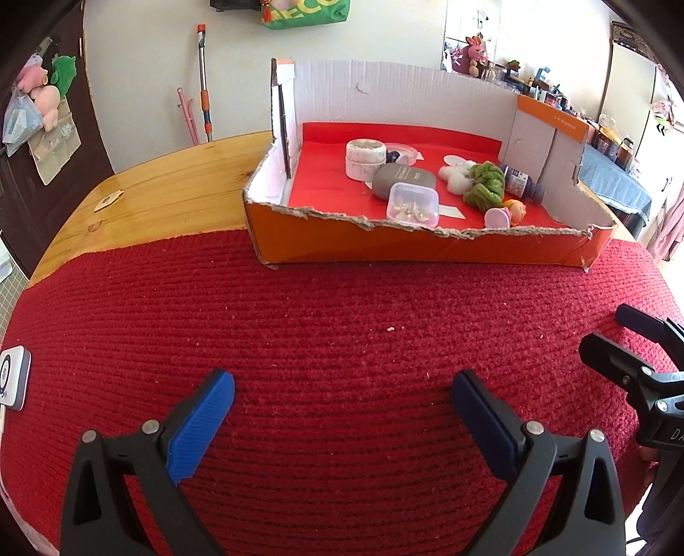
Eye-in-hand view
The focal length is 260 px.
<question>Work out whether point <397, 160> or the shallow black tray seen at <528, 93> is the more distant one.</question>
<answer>not in this picture</answer>
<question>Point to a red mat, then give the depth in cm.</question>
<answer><342, 342>, 12.1 centimetres</answer>
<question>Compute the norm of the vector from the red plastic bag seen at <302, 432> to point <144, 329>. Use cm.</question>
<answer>no red plastic bag visible</answer>
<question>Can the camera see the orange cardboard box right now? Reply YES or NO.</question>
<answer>YES</answer>
